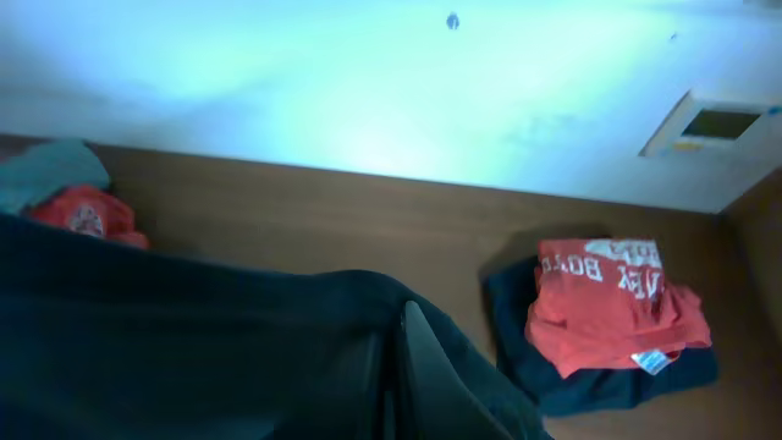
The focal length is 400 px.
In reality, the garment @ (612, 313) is 218 mm wide.
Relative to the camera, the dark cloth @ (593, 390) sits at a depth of 530 mm.
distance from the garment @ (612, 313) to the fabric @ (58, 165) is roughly 1038 mm
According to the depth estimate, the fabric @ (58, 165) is 805 mm from the camera.
